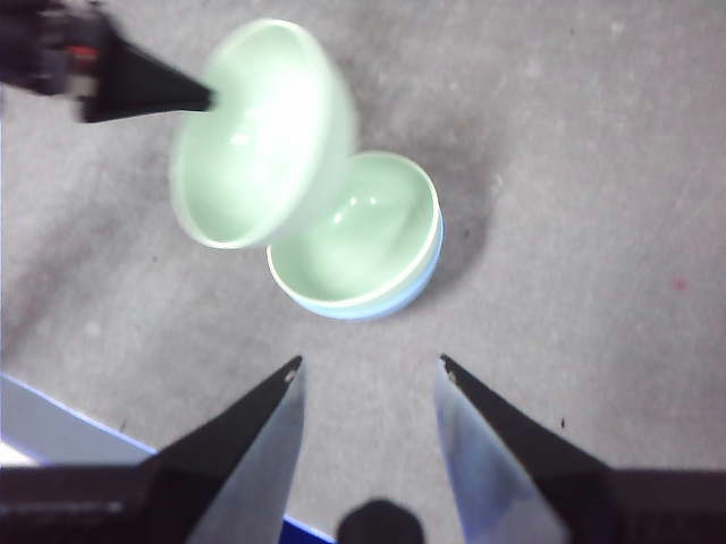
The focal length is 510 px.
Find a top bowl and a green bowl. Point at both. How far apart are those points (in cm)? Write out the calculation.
Top bowl: at (258, 169), depth ≈ 35.0 cm
Green bowl: at (371, 244), depth ≈ 44.2 cm
Gap across the image ≈ 9.0 cm
Depth gap = 44.2 - 35.0 = 9.2 cm
Total distance = √(gap across the image² + depth gap²) = √(9.0² + 9.2²) = 12.9 cm
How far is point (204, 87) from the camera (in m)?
0.33
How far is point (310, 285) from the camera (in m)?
0.41
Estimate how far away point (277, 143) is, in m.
0.35
